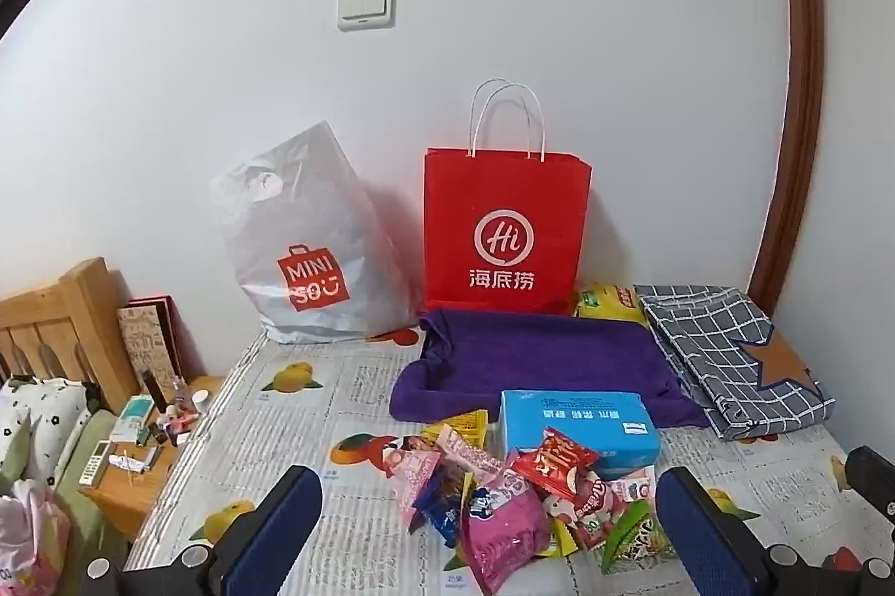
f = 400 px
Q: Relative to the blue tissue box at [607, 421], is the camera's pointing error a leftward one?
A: yes
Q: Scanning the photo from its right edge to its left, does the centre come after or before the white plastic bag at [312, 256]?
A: before
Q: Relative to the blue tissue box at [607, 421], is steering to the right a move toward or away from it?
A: toward
